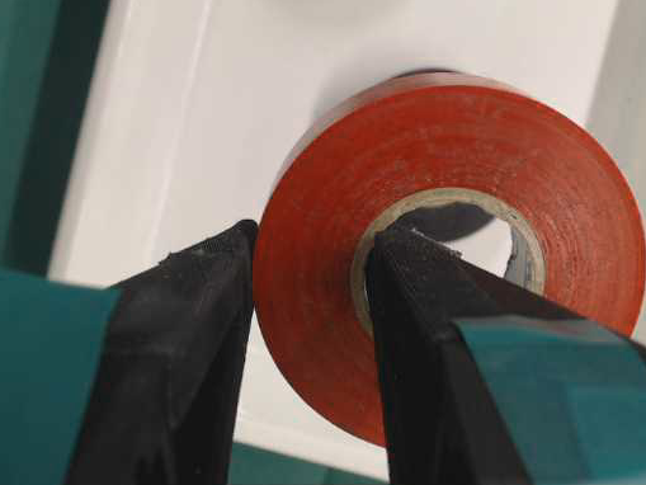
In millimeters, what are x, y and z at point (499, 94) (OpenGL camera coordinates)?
(30, 25, -137)

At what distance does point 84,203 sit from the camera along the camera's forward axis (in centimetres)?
28.9

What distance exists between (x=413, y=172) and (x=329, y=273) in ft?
0.080

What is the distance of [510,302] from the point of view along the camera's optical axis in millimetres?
112

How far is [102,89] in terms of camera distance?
0.939ft

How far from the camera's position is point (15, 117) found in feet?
1.080

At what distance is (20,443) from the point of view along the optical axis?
2.64 inches

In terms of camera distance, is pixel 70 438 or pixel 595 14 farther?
pixel 595 14

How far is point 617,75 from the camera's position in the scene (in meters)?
0.319

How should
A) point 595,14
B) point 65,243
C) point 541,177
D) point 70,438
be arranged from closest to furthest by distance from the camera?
point 70,438 < point 541,177 < point 65,243 < point 595,14

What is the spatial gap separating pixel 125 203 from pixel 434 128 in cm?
19.7

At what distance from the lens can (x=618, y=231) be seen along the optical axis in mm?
143

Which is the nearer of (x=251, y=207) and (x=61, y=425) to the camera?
(x=61, y=425)

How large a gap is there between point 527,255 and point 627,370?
6.1cm

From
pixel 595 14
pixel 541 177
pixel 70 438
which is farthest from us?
pixel 595 14

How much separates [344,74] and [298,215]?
0.189m

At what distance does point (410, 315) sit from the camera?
10.9 centimetres

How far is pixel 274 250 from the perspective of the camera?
0.486 feet

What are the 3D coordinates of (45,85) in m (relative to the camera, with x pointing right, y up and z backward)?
(-0.115, 0.065, -0.328)

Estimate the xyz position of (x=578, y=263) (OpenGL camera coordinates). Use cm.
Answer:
(4.6, -0.4, -14.6)

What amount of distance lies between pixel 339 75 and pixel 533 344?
246 mm

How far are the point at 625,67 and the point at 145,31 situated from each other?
0.613 feet

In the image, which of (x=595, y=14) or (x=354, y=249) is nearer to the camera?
(x=354, y=249)
